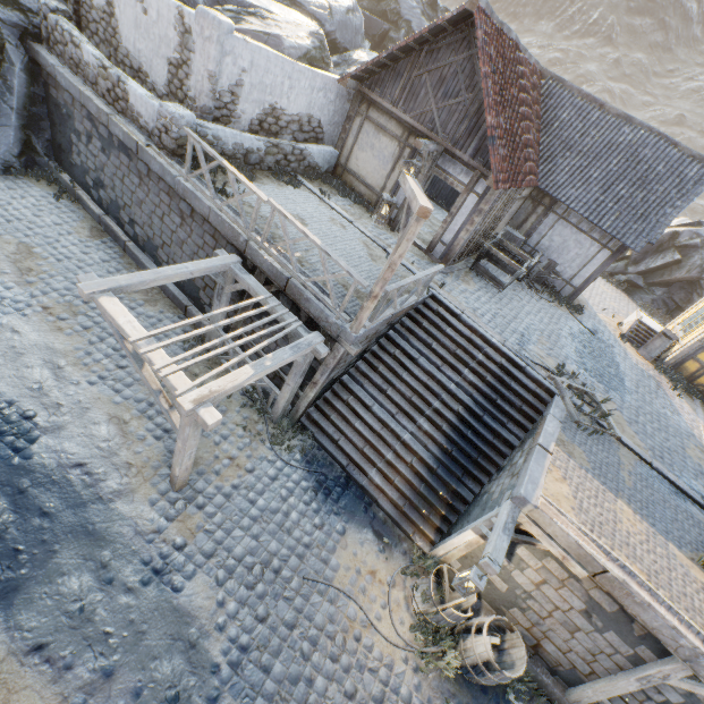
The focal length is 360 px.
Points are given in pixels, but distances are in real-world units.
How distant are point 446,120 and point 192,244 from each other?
8.07 m

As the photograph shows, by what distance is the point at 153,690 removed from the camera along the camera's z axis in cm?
542

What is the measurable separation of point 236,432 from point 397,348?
191 inches

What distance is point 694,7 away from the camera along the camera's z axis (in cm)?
7548

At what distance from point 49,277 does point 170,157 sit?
4534 millimetres

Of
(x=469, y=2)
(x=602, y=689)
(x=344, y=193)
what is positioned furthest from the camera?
(x=344, y=193)

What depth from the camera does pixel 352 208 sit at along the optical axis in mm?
12705

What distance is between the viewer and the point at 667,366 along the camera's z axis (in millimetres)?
14238

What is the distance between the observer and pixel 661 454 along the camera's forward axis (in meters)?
9.87

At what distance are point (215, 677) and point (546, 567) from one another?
6212 millimetres

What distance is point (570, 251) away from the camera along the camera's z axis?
1466 cm

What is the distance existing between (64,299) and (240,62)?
25.3 ft

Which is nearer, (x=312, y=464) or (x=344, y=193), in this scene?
(x=312, y=464)

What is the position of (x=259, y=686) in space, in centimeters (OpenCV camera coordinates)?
(-152, 548, 593)

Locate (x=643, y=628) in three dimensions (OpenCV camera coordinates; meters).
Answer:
(5.19, 4.93, 6.48)

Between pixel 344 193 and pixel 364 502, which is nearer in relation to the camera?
pixel 364 502

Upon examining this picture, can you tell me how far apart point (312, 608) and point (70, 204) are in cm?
1377

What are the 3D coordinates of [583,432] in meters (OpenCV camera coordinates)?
(5.75, 2.00, 9.04)

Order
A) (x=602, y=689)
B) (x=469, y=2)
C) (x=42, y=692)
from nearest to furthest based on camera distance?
(x=42, y=692)
(x=602, y=689)
(x=469, y=2)

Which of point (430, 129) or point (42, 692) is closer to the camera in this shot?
point (42, 692)

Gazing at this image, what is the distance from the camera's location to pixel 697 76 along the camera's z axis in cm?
7118

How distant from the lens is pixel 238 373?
242 inches

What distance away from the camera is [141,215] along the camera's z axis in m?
10.8
